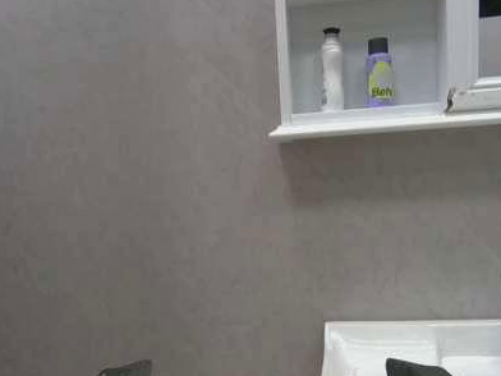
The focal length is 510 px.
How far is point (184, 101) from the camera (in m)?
1.030
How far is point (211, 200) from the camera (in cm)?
105.2
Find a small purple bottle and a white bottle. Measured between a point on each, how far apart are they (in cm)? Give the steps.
Small purple bottle: at (378, 60), depth: about 87.7 cm
White bottle: at (331, 49), depth: about 89.1 cm
Difference across the image: about 8.4 cm
Depth difference = 89.1 - 87.7 = 1.4 cm
Total distance = sqrt(difference across the image^2 + depth difference^2) = sqrt(8.4^2 + 1.4^2) = 8.5 cm
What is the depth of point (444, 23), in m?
0.843
